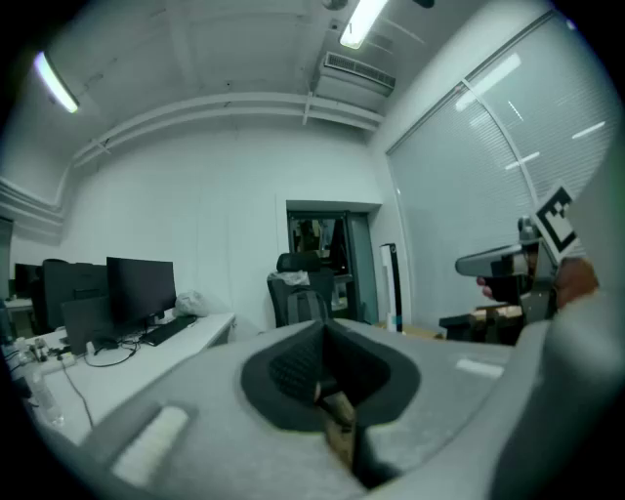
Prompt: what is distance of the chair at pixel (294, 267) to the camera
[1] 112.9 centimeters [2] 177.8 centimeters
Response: 1

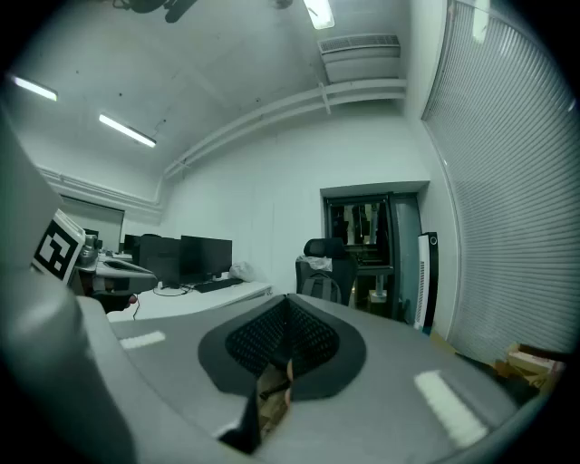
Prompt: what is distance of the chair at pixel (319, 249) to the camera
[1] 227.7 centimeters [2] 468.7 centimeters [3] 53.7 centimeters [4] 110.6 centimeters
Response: 4

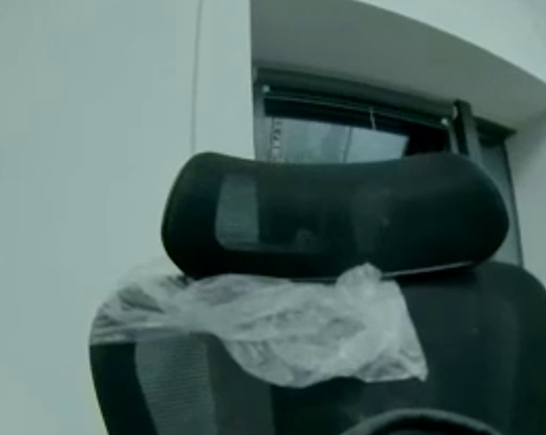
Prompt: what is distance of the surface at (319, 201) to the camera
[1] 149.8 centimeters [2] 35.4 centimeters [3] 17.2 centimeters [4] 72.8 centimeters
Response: 2

